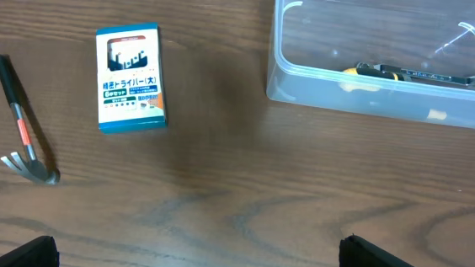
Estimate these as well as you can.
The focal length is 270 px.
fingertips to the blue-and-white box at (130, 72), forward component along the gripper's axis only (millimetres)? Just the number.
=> 265
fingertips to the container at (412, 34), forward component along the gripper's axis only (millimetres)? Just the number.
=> 327
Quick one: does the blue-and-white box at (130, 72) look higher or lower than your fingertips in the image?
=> higher
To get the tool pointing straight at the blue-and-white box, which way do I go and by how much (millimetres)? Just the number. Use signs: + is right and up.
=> -93, 14
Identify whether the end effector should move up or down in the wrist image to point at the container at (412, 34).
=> up
